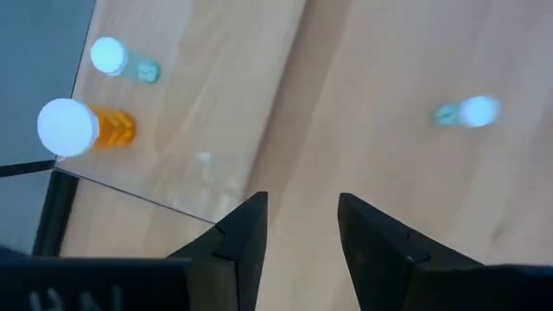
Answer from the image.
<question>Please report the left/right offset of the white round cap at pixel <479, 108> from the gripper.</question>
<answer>0.165 m to the right.</answer>
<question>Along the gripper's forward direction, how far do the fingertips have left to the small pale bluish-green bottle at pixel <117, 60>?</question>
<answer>0.131 m.</answer>
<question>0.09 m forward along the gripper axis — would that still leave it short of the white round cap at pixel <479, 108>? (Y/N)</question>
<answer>Y.</answer>
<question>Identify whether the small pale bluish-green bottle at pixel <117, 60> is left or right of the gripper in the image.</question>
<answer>Left.</answer>
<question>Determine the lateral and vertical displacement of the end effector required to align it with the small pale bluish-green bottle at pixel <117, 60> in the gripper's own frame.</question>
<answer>0.136 m to the left and 0.053 m up.</answer>
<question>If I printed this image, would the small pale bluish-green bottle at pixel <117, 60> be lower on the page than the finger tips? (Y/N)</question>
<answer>N.</answer>
